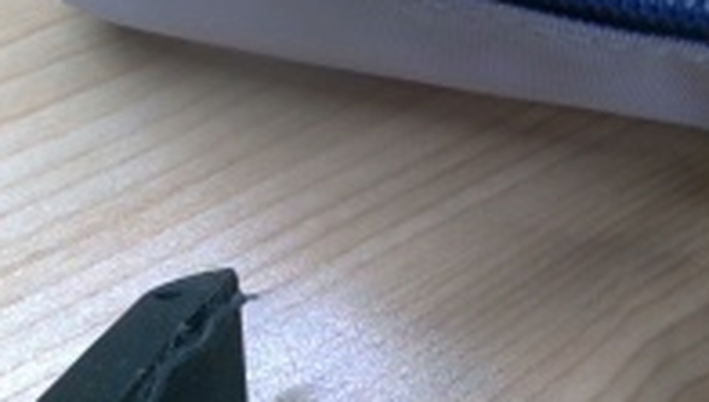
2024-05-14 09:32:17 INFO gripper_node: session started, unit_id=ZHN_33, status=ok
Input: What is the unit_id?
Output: ZHN_33
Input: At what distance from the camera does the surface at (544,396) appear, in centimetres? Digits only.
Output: 10.8
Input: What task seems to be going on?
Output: The gripper may be approaching a pale fabric item, but the exact task isn't clear.
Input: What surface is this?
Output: A light wood-grain surface.
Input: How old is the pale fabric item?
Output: Can't tell from the photo.
